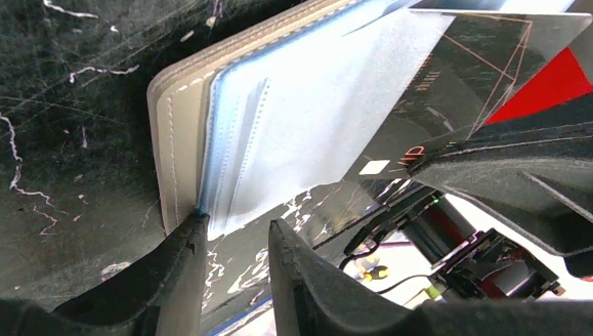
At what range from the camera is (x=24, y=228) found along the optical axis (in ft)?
0.306

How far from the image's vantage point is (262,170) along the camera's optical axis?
5.10 inches

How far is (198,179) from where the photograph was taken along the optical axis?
0.377ft

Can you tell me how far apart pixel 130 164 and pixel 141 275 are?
1.08 inches

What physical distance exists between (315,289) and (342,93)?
5.5 cm

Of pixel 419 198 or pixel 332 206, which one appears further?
pixel 419 198

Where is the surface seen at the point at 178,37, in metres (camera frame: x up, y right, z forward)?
(0.024, -0.022, 0.081)

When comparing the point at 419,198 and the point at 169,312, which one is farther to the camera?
the point at 419,198

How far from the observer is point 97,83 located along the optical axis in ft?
0.248

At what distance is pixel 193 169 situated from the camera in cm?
10.9

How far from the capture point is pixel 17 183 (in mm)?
81

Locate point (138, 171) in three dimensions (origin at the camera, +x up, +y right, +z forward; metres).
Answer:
(-0.001, -0.039, 0.106)

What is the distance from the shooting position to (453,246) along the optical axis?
482mm

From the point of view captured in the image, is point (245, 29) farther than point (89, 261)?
No

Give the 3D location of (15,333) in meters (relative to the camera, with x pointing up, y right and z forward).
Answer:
(-0.013, -0.021, 0.031)

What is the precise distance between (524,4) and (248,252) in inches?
6.43

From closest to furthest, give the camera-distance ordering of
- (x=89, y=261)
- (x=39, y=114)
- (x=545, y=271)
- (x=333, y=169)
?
1. (x=39, y=114)
2. (x=89, y=261)
3. (x=333, y=169)
4. (x=545, y=271)

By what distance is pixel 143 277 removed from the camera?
0.087m

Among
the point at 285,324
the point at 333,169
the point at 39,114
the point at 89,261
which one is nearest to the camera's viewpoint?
the point at 39,114

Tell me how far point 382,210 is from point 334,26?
37.0 cm

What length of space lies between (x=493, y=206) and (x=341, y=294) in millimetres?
127

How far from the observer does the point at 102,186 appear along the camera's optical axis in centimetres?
10.1
